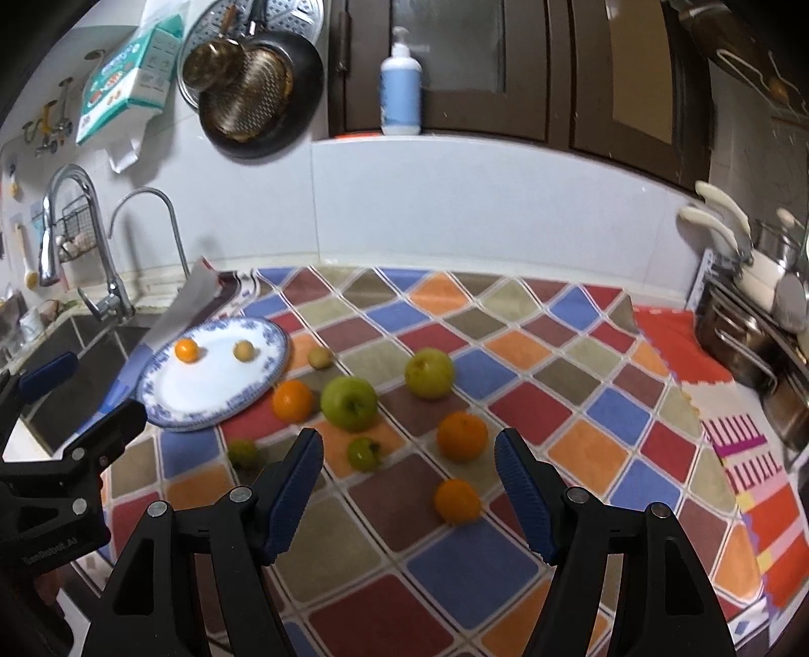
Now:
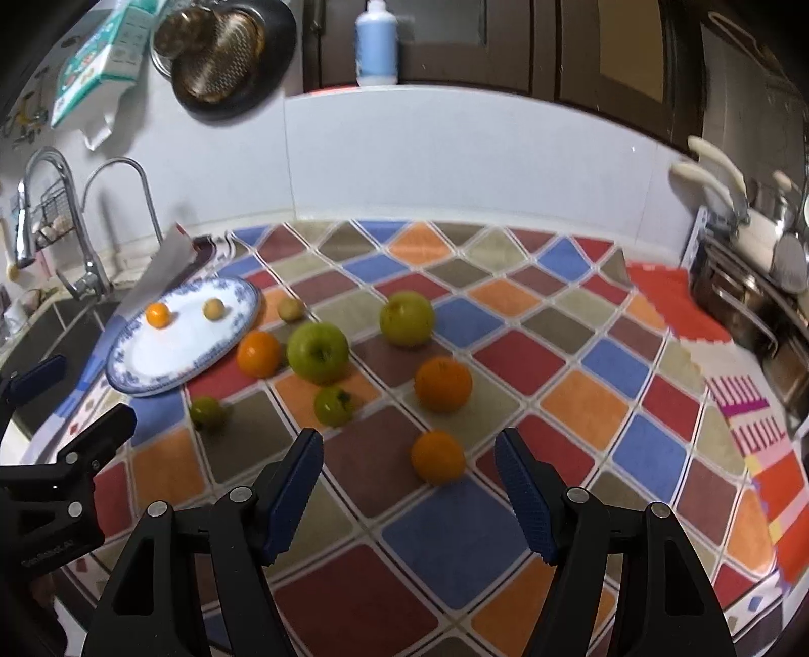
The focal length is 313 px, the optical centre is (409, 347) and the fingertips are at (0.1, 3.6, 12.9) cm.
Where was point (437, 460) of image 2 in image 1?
[456, 503]
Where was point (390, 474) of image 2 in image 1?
[414, 515]
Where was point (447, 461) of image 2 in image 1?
[465, 504]
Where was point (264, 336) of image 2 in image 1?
[297, 384]
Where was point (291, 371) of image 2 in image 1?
[322, 417]
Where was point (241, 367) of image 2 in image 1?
[276, 413]
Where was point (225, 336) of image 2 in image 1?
[257, 379]
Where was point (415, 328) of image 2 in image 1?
[437, 383]
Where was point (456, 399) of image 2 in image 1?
[473, 448]
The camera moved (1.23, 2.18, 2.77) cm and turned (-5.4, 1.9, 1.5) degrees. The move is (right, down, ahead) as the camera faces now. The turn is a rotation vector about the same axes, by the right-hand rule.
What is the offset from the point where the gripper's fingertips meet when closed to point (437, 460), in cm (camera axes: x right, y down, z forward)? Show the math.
Same point in image 1: (456, 503)
Lens distortion: too large to triangulate
Depth ≈ 17.3 cm
Right of the camera ≈ 1.7 cm
Down from the camera ≈ 6.6 cm
Offset = (right, down, depth) - fingertips = (1.7, 6.6, 17.3) - (0.1, 3.6, 12.9) = (1.6, 3.0, 4.4) cm
Between the fingers? no
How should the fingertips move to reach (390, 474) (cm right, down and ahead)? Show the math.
Same point in image 1: (414, 515)
Lens distortion: too large to triangulate
Depth ≈ 19.0 cm
Right of the camera ≈ -1.2 cm
Down from the camera ≈ 8.2 cm
Offset = (right, down, depth) - fingertips = (-1.2, 8.2, 19.0) - (0.1, 3.6, 12.9) = (-1.3, 4.6, 6.1) cm
Between the fingers? no
